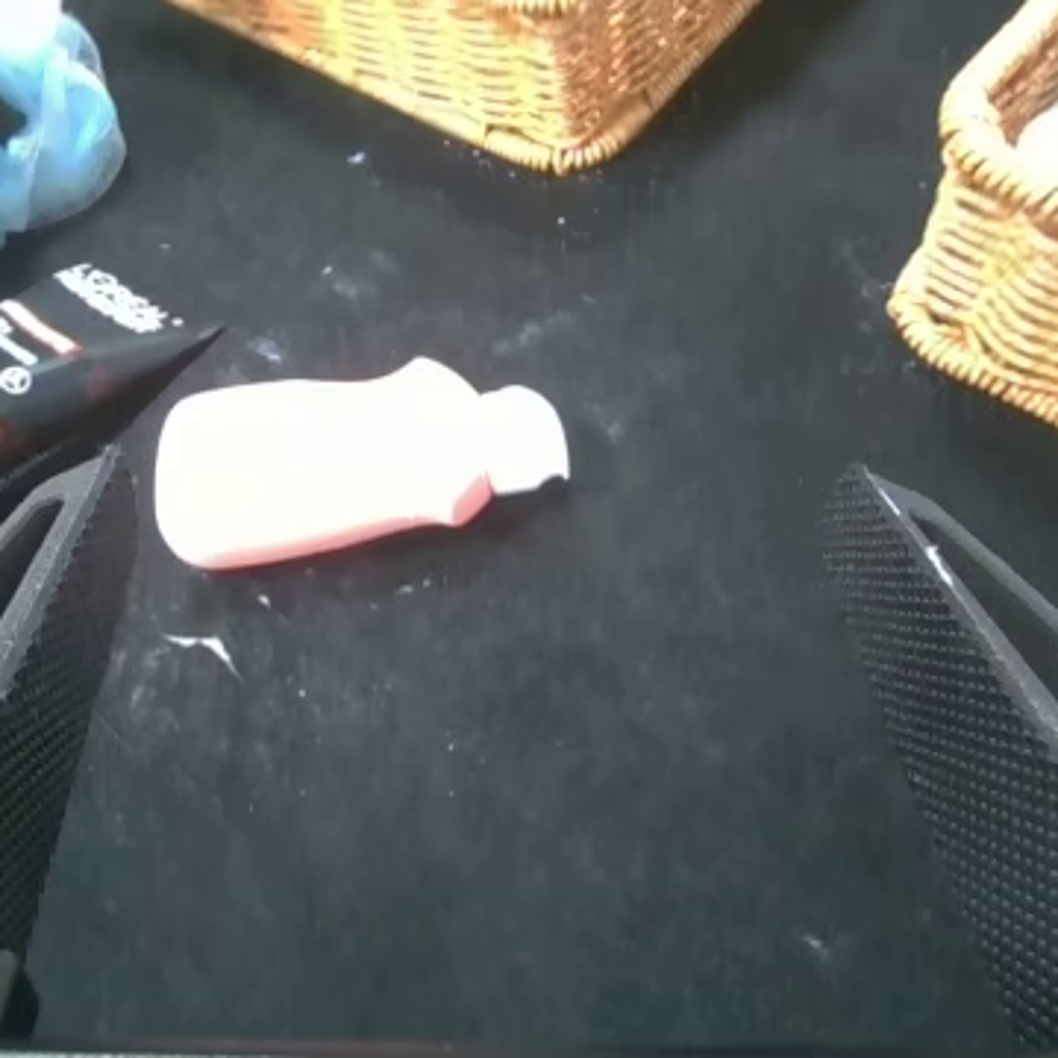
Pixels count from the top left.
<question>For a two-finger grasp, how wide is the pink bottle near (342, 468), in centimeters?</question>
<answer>Roughly 4.8 cm.</answer>
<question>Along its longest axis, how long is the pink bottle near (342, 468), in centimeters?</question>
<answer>Roughly 11.9 cm.</answer>
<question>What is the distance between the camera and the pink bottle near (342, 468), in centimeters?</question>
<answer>Roughly 26.4 cm.</answer>
